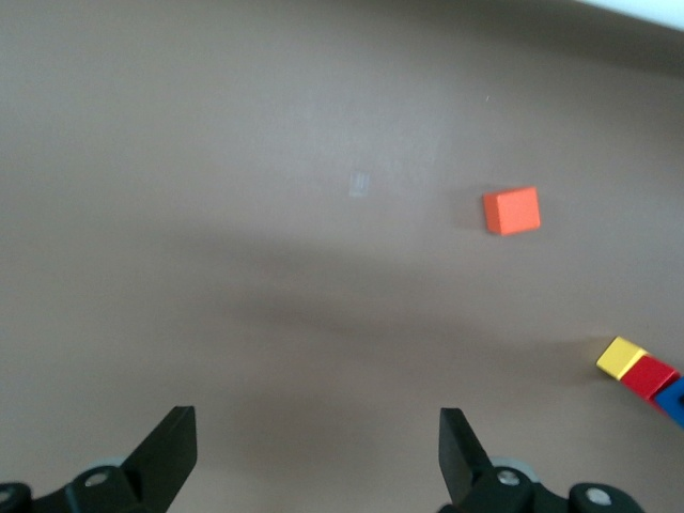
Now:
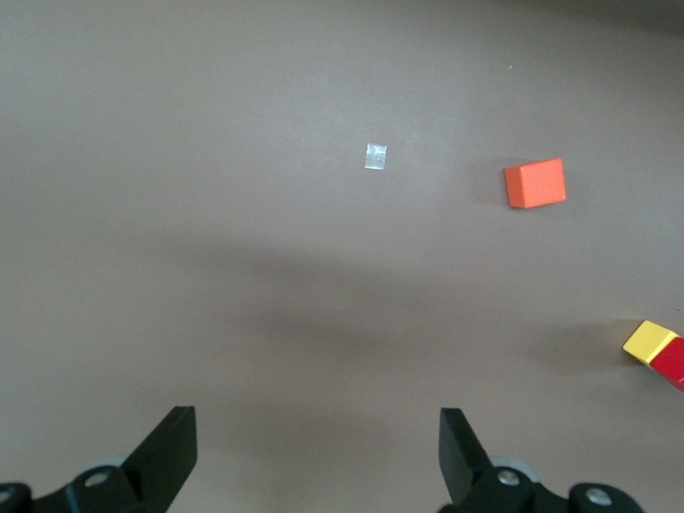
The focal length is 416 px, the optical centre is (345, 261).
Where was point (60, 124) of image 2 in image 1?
[48, 153]
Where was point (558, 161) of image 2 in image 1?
[533, 190]
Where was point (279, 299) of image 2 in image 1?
[266, 322]
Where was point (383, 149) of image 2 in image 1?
[365, 176]
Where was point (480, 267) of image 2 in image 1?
[460, 289]
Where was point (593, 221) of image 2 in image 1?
[567, 244]
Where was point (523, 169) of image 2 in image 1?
[499, 197]
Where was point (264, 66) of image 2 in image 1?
[249, 97]
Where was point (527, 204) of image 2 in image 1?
[504, 230]
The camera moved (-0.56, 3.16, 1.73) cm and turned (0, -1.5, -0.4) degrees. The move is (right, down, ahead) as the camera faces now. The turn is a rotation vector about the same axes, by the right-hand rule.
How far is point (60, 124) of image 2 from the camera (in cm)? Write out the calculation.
Match in image 1: (48, 153)
Lens distortion: small
With the camera's turn undone = (48, 153) rotated by (0, 1.5, 0.4) degrees = (65, 153)
Shift in y = 153 - 124 = 29 px
Pixels from centre = 153 - 261 = -108 px
Depth = (focal length * move down - pixels from centre * move ahead) / shift = (416 * 3.16 - (-108) * 1.73) / 29 = (1314.56 - (-186.84)) / 29 = 1501.4 / 29 = 51.8 cm
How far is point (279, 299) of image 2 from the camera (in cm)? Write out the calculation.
Match in image 1: (266, 322)
Lens distortion: small
With the camera's turn undone = (266, 322) rotated by (0, 1.5, 0.4) degrees = (277, 321)
Shift in y = 321 - 299 = 22 px
Pixels from centre = 321 - 261 = 60 px
Depth = (focal length * move down - pixels from centre * move ahead) / shift = (416 * 3.16 - 60 * 1.73) / 22 = (1314.56 - 103.8) / 22 = 1210.76 / 22 = 55.0 cm
